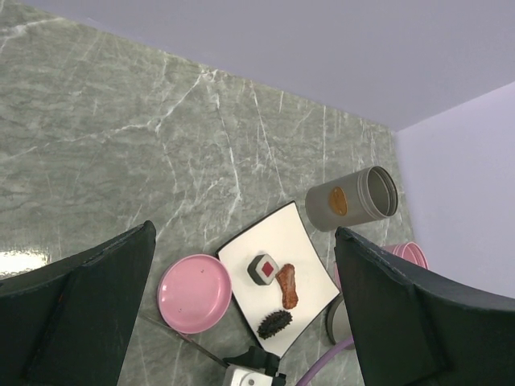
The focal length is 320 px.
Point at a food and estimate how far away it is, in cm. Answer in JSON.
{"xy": [285, 277], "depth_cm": 57.8}
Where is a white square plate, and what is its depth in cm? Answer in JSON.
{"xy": [279, 236], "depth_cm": 59.9}
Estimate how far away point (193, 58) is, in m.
0.592
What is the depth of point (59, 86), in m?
0.437
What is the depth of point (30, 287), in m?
0.074
